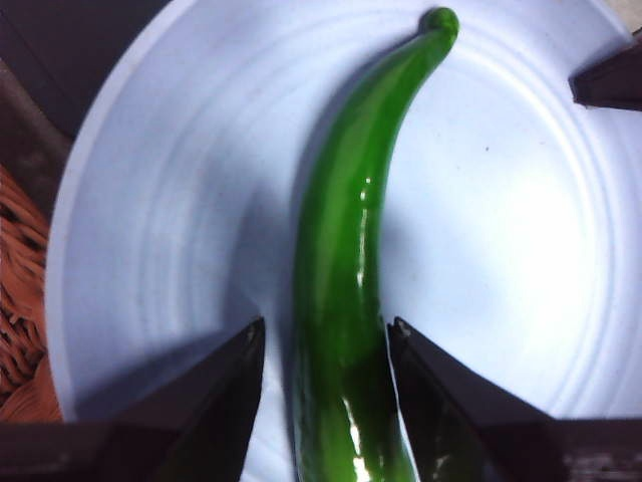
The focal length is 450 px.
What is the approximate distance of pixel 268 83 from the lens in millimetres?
135

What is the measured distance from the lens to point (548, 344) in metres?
0.17

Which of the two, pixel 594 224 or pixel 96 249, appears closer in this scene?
pixel 96 249

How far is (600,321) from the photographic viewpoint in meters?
0.18

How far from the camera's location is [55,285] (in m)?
0.11

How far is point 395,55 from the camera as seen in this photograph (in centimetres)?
13.7

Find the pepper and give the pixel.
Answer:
(352, 230)

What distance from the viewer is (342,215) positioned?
0.12 metres

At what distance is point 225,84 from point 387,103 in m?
0.05

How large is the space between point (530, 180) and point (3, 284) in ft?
0.69

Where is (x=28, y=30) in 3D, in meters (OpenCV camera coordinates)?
(-0.138, -0.097, 0.210)

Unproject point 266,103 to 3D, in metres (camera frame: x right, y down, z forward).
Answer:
(-0.019, -0.041, 0.137)

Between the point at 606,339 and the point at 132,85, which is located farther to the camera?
the point at 606,339

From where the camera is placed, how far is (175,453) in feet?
0.24

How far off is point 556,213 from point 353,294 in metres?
0.10

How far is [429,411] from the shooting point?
0.10m

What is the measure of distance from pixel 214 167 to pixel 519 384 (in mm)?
130

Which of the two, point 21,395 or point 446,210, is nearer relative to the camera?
point 446,210
